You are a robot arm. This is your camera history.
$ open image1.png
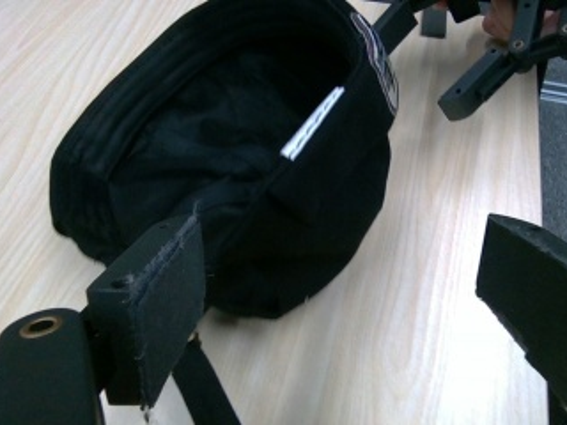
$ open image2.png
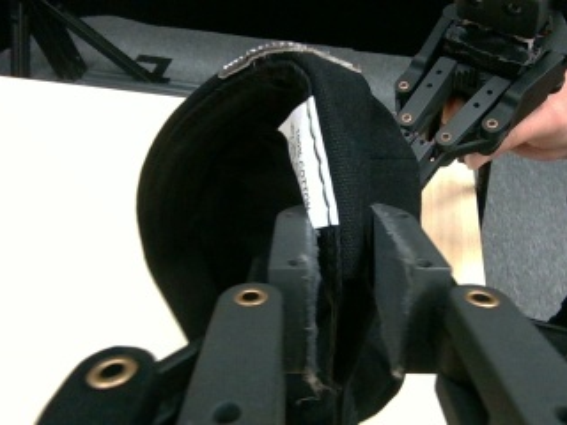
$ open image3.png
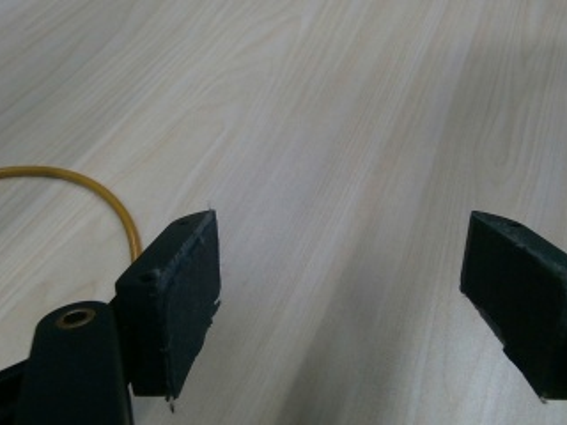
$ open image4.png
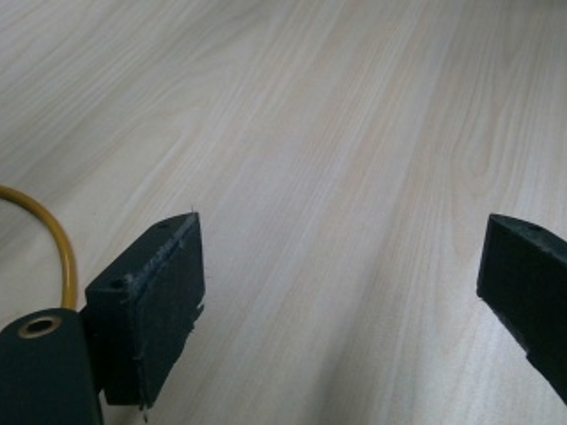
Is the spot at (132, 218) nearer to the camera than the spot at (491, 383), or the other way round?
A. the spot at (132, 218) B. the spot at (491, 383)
B
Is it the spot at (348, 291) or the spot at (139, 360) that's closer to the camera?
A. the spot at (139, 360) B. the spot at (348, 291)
A
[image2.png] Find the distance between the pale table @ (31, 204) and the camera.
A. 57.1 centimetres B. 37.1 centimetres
B
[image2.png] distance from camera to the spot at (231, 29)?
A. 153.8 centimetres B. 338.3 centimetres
A
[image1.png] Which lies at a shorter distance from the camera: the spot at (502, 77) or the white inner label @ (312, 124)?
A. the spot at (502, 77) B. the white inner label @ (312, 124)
B
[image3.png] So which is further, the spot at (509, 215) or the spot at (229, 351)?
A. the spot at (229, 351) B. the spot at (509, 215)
B
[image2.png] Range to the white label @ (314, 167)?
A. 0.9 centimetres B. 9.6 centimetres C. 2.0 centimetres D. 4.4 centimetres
B
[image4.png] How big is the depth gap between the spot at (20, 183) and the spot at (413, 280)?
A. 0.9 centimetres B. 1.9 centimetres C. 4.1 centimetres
C
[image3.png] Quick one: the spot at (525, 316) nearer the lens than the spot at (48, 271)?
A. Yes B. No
A
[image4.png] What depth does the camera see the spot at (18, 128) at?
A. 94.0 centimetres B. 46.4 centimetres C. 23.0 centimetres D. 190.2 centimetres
C
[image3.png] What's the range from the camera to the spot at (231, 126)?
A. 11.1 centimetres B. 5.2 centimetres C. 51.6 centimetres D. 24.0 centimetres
D
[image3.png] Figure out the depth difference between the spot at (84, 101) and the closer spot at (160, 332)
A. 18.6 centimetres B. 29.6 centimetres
A
